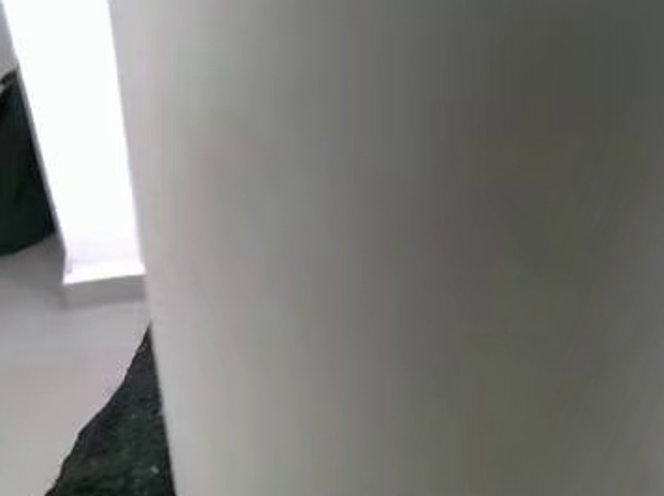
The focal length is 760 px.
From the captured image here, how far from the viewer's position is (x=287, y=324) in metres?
0.050

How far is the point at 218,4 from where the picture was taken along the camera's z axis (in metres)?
0.045

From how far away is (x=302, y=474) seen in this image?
5.3cm

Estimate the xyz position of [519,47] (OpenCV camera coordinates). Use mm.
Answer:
(11, -11, 42)

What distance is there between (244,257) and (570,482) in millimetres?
26

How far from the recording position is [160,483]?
0.210 feet

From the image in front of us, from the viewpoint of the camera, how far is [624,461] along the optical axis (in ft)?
0.166

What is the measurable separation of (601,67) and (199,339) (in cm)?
3.2

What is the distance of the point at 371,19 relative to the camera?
4.3 cm

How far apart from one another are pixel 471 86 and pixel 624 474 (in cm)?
2.8

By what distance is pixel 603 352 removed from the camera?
48mm

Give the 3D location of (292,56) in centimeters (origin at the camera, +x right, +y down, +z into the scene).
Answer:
(-0.2, -1.1, 4.4)

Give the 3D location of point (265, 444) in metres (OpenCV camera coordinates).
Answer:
(-0.005, 0.014, 0.053)

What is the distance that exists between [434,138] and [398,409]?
0.018m

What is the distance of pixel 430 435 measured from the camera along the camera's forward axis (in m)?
0.050

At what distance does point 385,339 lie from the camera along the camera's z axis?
0.159 feet
